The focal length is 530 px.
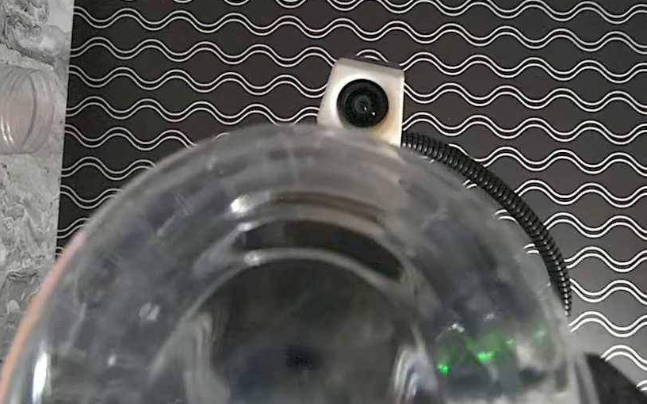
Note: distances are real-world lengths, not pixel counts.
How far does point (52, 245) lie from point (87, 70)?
0.230 metres

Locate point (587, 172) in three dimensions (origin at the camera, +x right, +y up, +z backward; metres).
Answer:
(0.371, 0.044, -0.764)

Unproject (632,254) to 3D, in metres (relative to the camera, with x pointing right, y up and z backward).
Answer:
(0.427, -0.061, -0.775)

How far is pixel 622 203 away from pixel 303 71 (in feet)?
1.580

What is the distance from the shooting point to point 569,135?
0.760 m

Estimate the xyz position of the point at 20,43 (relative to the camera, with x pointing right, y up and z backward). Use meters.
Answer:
(-0.344, 0.169, -0.575)

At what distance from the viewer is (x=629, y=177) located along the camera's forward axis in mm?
766

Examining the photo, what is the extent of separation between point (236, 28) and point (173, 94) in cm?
12.8

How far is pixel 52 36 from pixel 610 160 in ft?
2.543

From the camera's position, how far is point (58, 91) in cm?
68.8

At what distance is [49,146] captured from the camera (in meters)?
0.681

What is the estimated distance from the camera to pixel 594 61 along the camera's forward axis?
0.751 m

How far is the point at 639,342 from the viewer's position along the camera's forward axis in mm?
787

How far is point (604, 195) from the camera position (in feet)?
2.518

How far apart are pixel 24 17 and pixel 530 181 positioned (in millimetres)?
680

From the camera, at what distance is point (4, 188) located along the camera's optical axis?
1.941 ft

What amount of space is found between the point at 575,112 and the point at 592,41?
0.332 ft

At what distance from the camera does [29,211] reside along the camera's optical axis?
65.5cm
